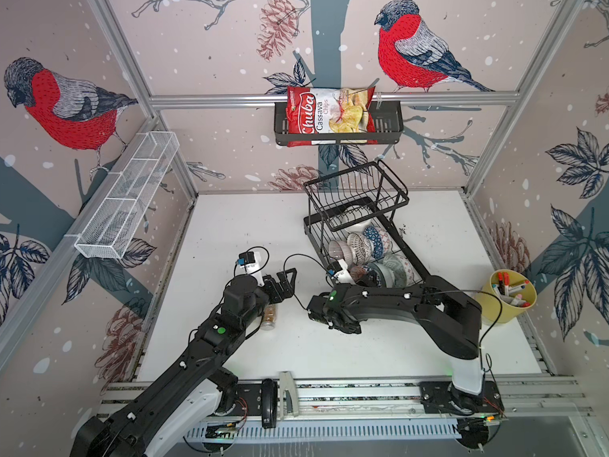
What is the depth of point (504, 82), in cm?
92.6
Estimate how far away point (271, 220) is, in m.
1.142
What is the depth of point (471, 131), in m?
1.061
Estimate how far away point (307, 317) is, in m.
0.895
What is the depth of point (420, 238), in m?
1.079
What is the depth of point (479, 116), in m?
1.008
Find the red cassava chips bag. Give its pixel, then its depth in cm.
(310, 110), 88.9 cm
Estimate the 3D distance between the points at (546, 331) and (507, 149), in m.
0.608
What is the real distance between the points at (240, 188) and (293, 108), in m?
0.507
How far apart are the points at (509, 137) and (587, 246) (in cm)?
47.2
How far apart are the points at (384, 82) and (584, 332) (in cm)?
88.6
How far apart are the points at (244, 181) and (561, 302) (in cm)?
114.8
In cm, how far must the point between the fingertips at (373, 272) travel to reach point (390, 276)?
7.4
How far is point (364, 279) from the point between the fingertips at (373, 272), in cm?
10.2
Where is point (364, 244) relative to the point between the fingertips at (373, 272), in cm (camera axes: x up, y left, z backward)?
7.3, 1.2, -8.3
